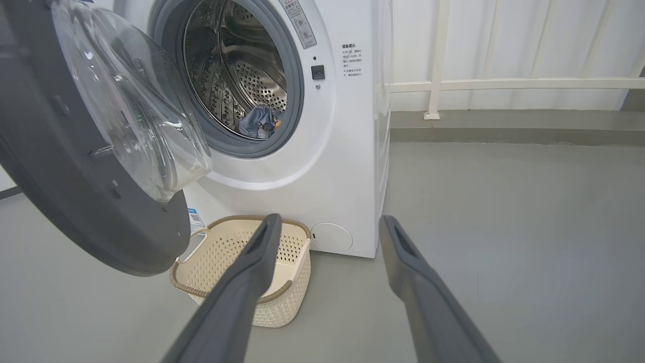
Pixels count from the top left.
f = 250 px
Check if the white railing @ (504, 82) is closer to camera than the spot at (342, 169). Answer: Nope
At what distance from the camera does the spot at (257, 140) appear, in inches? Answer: ~23.6 in
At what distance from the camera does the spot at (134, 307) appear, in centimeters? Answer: ~59.1 cm
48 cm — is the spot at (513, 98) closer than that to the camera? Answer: Nope
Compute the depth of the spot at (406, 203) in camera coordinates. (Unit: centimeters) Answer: ~79.5 cm
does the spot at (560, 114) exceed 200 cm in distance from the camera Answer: Nope
